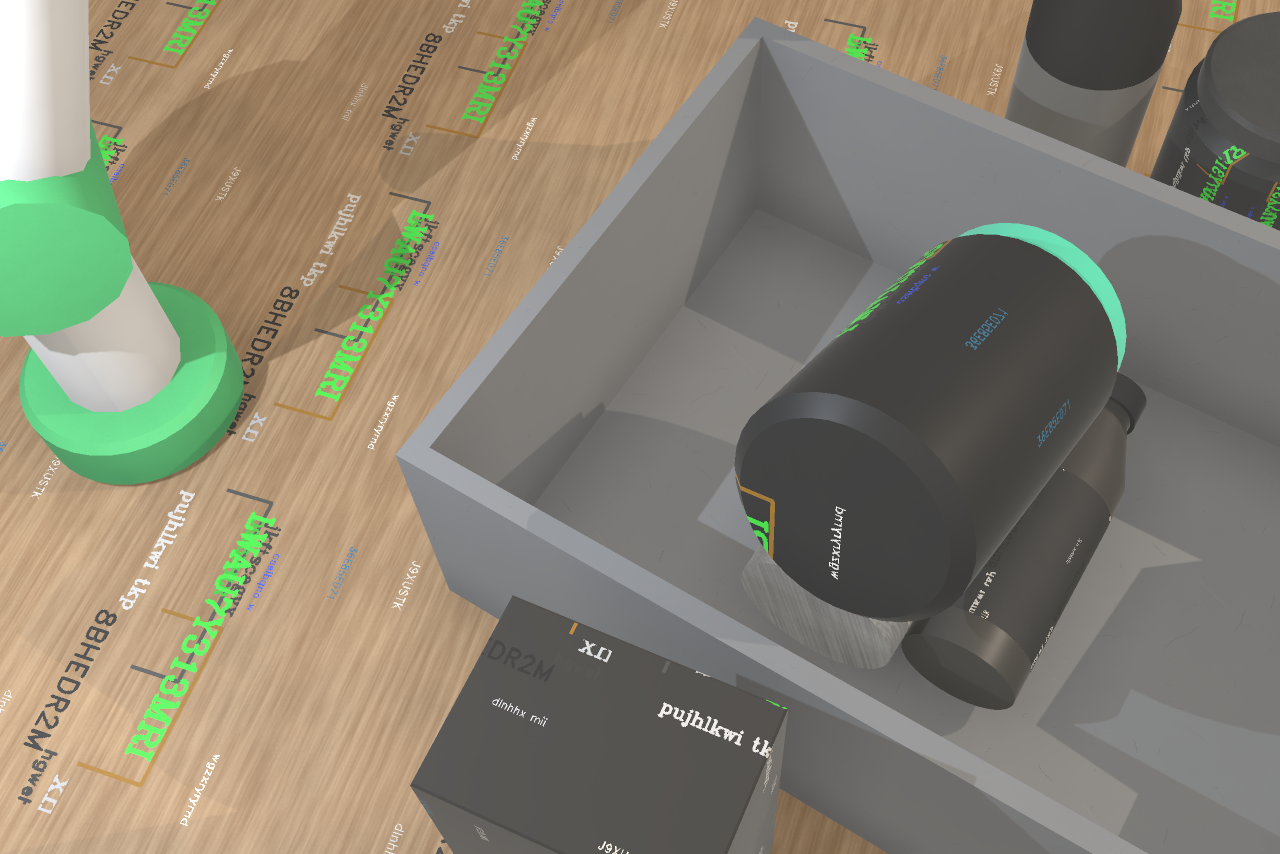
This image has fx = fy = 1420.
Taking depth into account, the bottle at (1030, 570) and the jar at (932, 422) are 5.8 inches apart.
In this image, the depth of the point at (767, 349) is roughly 26.7 inches.
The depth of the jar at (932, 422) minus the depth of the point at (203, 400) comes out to -8.0 inches.
